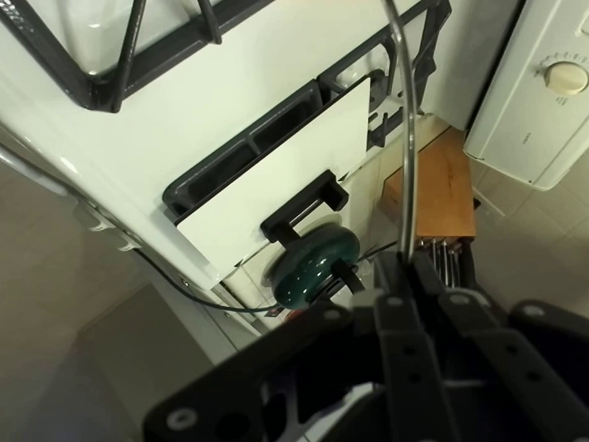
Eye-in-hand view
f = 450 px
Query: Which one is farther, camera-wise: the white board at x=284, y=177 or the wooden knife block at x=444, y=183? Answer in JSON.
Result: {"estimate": "wooden knife block"}
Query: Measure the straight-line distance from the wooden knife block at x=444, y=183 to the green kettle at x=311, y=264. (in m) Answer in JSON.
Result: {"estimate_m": 0.340}
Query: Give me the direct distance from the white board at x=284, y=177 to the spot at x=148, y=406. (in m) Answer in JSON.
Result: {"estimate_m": 2.329}
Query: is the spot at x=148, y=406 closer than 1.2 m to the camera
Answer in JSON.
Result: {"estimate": false}
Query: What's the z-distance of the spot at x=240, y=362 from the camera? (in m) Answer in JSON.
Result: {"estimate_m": 0.101}
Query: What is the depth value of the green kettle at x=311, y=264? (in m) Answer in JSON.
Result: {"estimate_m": 0.897}
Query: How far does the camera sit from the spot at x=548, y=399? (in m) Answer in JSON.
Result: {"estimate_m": 0.078}
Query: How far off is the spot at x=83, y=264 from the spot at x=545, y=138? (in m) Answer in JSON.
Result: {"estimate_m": 2.114}
